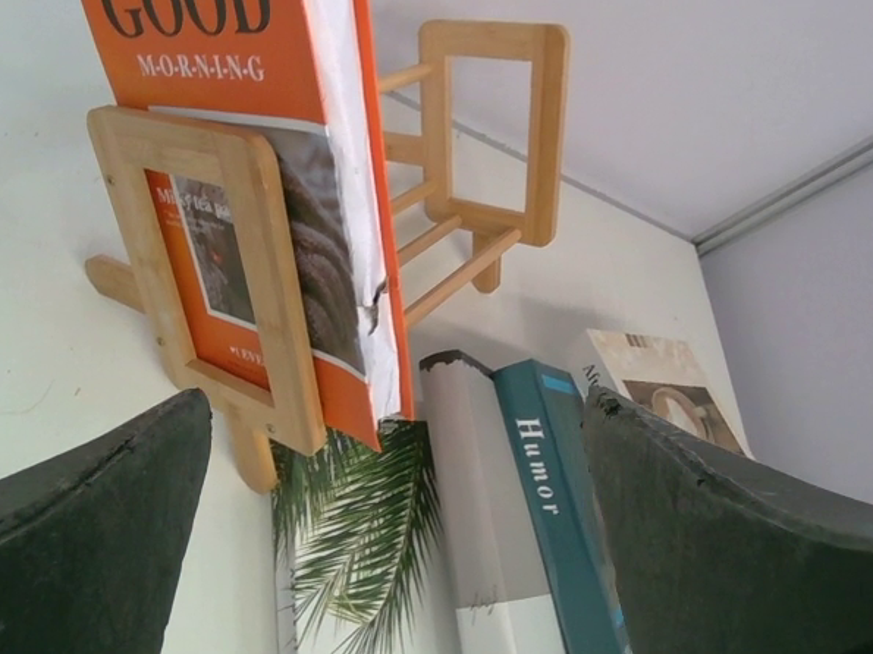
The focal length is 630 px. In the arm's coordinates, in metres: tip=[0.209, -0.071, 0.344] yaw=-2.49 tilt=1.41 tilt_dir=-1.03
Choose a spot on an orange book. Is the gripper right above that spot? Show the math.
Orange book: at (236, 47)
Where the gripper would land: (119, 569)
Error right in the picture ≈ -0.035 m (measured in the arm's xy plane; from this camera angle, the point appears right of the landing spot)
Error up in the picture ≈ 0.189 m
Picture right, in the arm's axes = (cos(yaw), sin(yaw)) = (cos(-2.49), sin(-2.49)) = (-0.795, -0.606)
Picture up, in the arm's axes = (-sin(yaw), cos(yaw)) = (0.606, -0.795)
Move = error right × picture right + error up × picture up = -0.035 × (-0.795, -0.606) + 0.189 × (0.606, -0.795) = (0.142, -0.129) m
Target = tip + move = (0.209, -0.071) + (0.142, -0.129) = (0.351, -0.200) m
Distance to move = √(0.142² + (-0.129)²) = 0.192 m
Lined up (within 0.02 m)? 0.192 ≥ 0.02, so no
